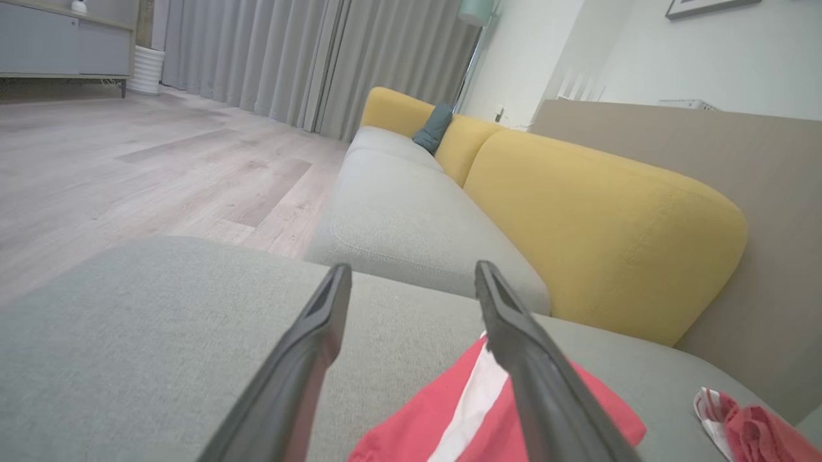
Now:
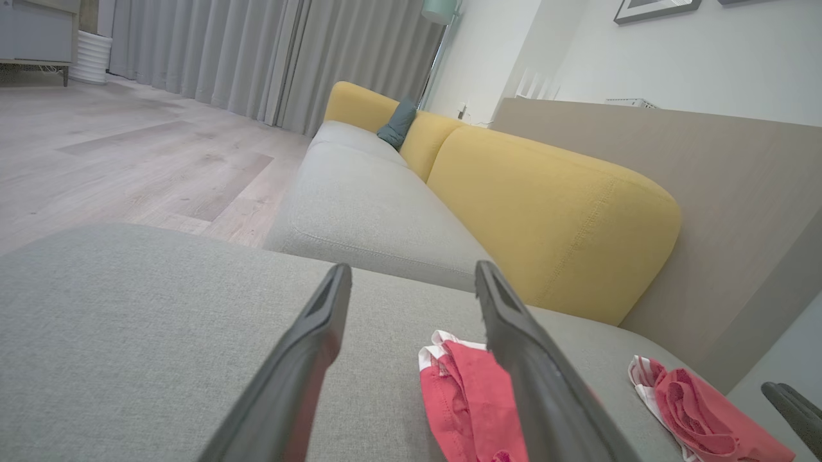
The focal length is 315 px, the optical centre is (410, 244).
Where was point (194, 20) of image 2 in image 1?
[239, 32]
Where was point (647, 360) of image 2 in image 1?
[716, 394]
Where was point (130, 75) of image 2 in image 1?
[181, 86]
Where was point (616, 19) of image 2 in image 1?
[668, 15]
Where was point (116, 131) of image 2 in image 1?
[169, 140]
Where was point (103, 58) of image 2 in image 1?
[157, 71]
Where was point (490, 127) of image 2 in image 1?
[531, 130]
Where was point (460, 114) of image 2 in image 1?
[497, 117]
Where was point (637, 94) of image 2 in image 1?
[692, 94]
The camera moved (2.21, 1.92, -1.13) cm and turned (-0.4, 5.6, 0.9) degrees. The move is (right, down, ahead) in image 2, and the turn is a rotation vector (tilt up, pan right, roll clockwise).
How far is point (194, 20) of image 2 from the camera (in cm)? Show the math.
Match in image 1: (239, 32)
Lens distortion: too large to triangulate
Depth by eye ~ 286.3 cm
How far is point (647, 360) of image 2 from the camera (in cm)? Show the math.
Match in image 1: (716, 394)
Lens distortion: too large to triangulate
Depth by eye ~ 41.7 cm
